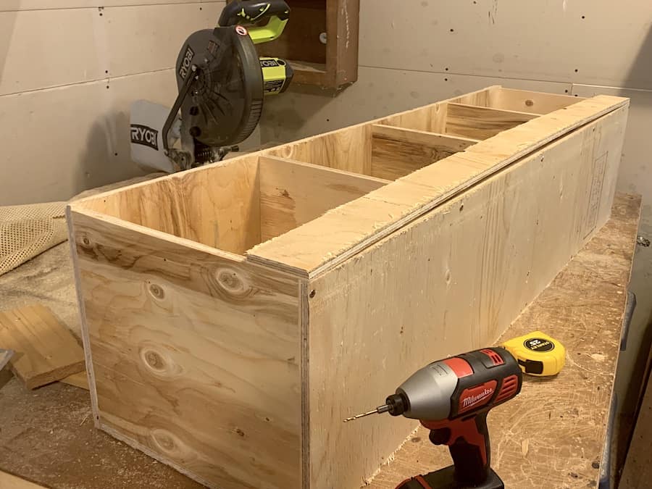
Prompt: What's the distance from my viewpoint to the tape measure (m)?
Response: About 1.244 meters.

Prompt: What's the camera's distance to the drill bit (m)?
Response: Somewhere near 0.932 meters.

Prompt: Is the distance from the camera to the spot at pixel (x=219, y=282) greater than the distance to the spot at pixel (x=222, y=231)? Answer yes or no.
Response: no

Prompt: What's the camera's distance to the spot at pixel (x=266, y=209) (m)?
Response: Looks like 1.293 meters.

